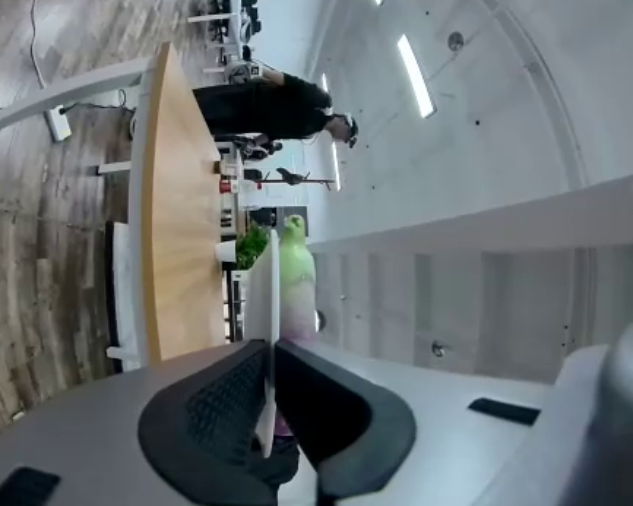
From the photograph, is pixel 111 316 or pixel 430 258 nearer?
pixel 111 316

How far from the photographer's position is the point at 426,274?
3366 mm

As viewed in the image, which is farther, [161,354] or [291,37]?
[291,37]

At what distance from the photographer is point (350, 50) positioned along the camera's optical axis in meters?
4.343

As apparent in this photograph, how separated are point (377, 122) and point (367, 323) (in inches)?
170.17

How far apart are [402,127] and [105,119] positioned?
411.8 cm

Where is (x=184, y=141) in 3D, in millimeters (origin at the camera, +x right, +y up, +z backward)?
(-336, 296, -466)

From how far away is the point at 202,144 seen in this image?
2.146ft

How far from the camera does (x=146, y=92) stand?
0.298 meters

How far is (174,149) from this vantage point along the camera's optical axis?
40.0 cm

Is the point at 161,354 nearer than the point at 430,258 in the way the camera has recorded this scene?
Yes

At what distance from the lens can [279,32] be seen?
382.5 centimetres

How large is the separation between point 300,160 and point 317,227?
1.829 metres

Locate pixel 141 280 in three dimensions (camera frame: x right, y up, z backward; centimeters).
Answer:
(-31.0, -5.5, -31.7)

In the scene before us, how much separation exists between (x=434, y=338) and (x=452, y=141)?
2.771 metres

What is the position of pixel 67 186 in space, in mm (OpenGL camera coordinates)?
(-1104, 287, -578)

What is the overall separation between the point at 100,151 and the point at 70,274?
27.39 inches

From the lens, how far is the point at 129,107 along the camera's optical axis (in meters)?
0.957

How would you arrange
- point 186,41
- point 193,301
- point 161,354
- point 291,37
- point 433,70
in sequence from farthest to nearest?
point 291,37, point 433,70, point 186,41, point 193,301, point 161,354

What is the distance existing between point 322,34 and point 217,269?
6.197 m

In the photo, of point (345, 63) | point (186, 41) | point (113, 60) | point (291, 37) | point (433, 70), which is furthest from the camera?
point (345, 63)

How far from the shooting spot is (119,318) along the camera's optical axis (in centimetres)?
92.8

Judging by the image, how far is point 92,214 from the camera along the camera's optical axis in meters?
0.768
